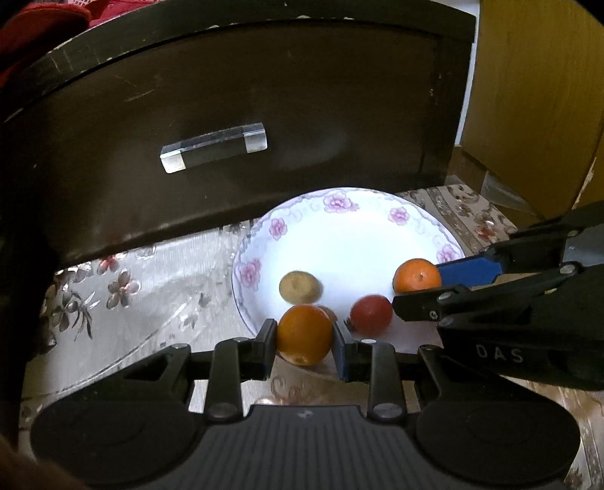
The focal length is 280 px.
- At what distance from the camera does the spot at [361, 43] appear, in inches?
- It's roughly 7.1 in from the lens.
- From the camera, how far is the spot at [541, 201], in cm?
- Its depth is about 50.9 cm.
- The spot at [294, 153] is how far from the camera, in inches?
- Estimated at 9.7 in.
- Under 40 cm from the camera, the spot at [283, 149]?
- Yes
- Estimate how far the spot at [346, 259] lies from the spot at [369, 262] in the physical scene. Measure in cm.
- roughly 1.9 cm
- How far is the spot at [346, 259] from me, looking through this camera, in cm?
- The depth is 23.6 cm.
